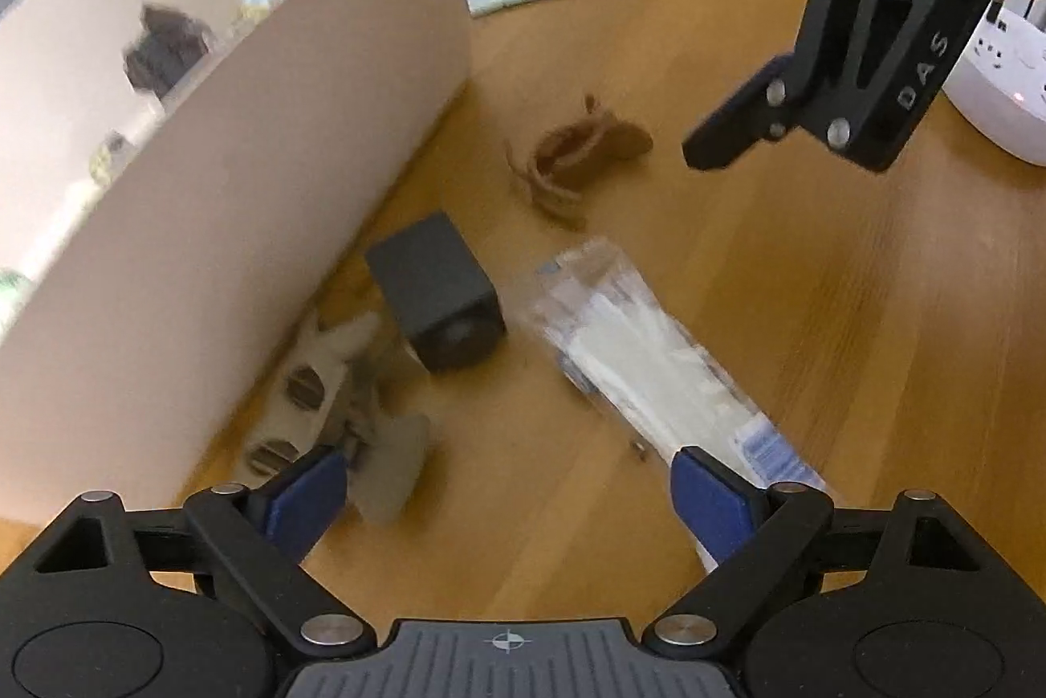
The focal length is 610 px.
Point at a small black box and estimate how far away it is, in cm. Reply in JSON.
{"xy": [439, 291], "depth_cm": 18.7}
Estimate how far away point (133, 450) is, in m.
0.150
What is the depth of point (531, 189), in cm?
23.2
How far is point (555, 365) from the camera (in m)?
0.204
